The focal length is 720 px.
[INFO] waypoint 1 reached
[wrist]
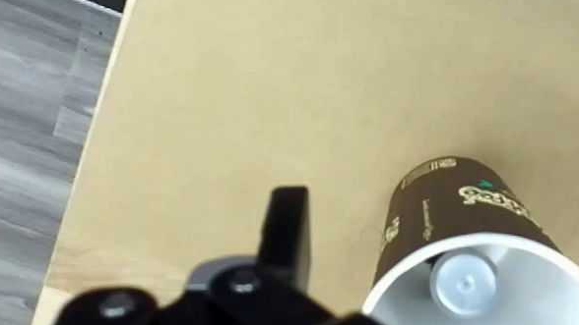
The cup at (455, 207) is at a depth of 26.6 cm.
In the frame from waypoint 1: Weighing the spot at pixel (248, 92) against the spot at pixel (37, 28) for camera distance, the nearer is the spot at pixel (248, 92).
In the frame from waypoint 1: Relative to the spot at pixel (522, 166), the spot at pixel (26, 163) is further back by 108.1 cm.
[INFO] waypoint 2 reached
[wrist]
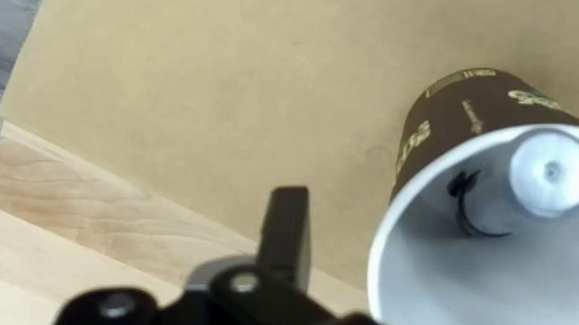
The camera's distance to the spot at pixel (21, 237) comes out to 41.5 cm.
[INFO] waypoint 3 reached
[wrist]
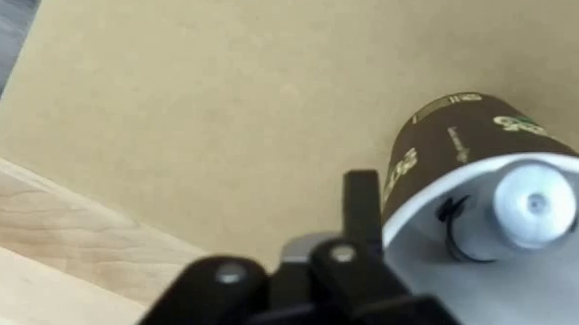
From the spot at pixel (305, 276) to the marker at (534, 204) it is 5.3 cm.
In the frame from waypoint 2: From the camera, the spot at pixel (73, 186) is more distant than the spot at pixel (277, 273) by 27.6 cm.
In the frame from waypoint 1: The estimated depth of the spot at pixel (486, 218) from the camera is 25.0 cm.
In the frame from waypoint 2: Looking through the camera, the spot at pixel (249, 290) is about 11.5 cm away.
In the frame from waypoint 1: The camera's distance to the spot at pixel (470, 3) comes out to 30.6 cm.
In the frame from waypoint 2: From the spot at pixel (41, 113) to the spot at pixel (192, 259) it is 14.6 cm.
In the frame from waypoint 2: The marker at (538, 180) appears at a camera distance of 14.4 cm.
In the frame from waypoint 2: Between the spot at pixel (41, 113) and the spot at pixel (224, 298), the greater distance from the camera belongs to the spot at pixel (41, 113).
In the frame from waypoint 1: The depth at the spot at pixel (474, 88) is 32.0 cm.
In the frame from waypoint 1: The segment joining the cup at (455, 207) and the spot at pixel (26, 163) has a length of 127.1 cm.
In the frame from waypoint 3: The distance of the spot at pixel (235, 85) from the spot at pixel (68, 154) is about 7.2 cm.
